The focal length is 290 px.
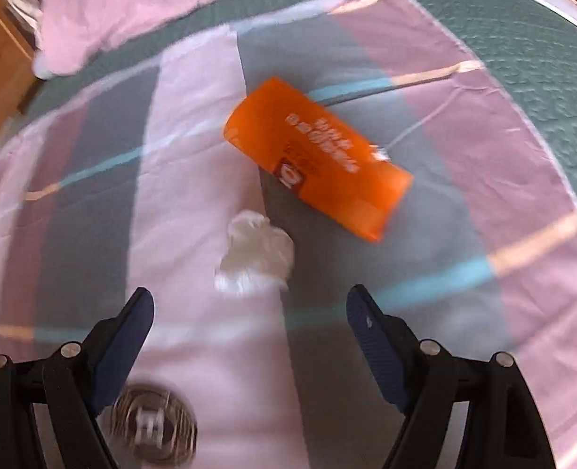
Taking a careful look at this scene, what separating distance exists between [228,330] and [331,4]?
0.478 meters

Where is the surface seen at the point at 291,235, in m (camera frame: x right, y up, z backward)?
(0.002, -0.001, -0.216)

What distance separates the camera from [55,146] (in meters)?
0.359

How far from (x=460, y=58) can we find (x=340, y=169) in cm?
24.6

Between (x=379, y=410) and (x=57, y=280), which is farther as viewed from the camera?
(x=57, y=280)

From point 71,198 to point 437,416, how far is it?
0.399 metres

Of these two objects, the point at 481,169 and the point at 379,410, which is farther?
the point at 481,169

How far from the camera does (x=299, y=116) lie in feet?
0.670

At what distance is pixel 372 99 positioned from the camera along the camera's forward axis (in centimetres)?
25.5

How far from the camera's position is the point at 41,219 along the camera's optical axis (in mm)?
290

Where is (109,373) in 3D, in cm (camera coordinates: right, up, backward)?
(-5.3, -4.4, -7.0)

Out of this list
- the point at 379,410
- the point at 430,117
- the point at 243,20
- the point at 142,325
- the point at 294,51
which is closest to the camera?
the point at 142,325

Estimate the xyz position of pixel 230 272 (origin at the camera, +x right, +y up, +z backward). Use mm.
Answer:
(-40, -27, -200)

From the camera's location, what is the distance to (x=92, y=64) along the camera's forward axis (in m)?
0.492

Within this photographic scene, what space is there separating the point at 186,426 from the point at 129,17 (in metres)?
0.754

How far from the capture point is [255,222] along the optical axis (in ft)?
0.699

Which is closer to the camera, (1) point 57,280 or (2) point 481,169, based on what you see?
(2) point 481,169

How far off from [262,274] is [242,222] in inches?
1.62

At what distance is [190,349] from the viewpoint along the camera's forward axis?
192mm

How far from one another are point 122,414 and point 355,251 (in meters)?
0.226

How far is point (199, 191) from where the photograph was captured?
250mm

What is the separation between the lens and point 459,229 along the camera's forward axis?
191 millimetres

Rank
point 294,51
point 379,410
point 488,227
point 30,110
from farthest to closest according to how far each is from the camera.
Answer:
point 30,110 → point 294,51 → point 488,227 → point 379,410
